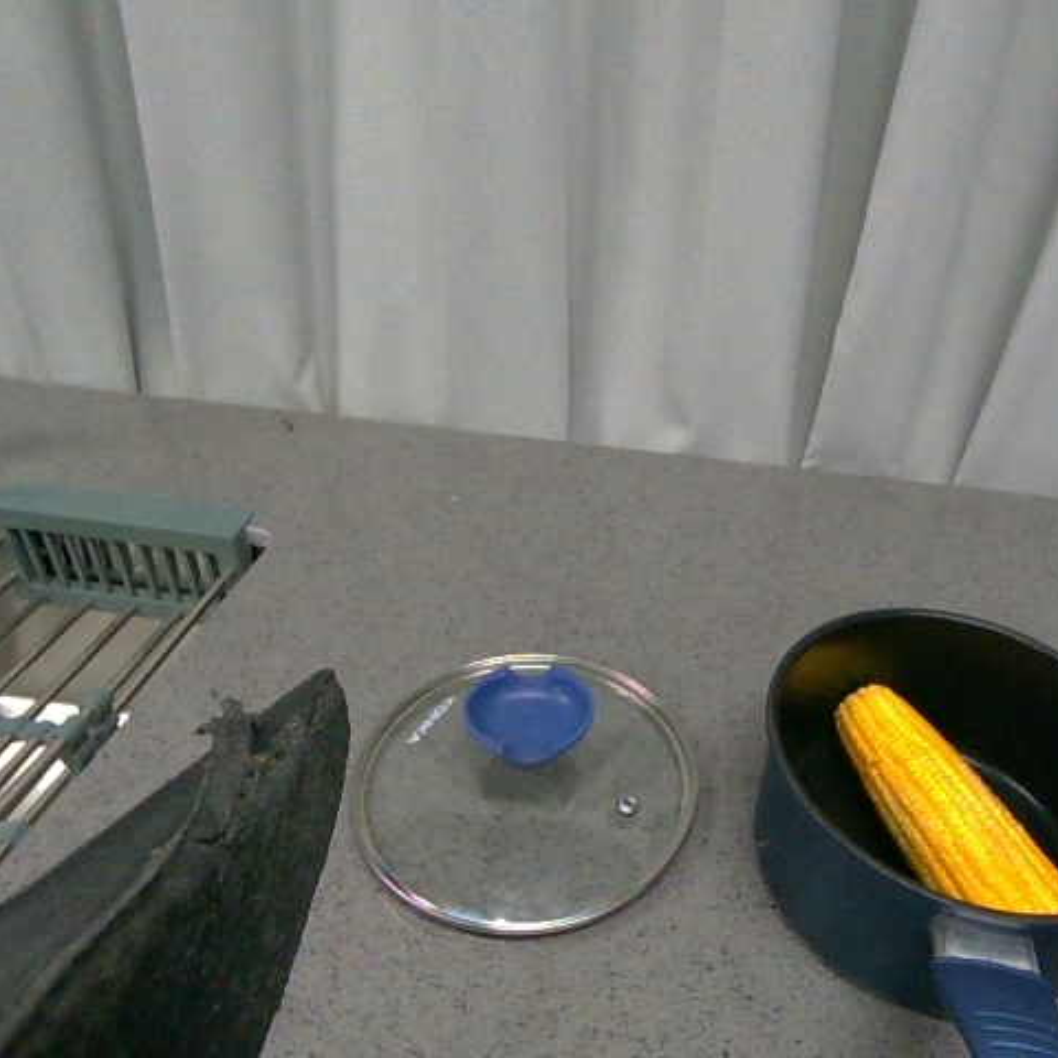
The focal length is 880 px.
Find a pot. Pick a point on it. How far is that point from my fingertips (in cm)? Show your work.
Where the fingertips would meet: pixel (716, 703), depth ≈ 10.2 cm
Pot: pixel (1008, 699), depth ≈ 43.6 cm
Forward = object depth - fingertip depth = 43.6 - 10.2 = 33.4 cm
Right of the fingertips ≈ 18.0 cm
Down from the fingertips ≈ 5.9 cm
Distance = √(forward² + right² + down²) = √(33.4² + 18.0² + 5.9²) = 38.4 cm
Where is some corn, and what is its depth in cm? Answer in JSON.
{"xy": [968, 849], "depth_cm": 35.0}
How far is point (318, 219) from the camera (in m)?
0.684
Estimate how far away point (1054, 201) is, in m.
0.603
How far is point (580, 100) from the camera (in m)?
0.607
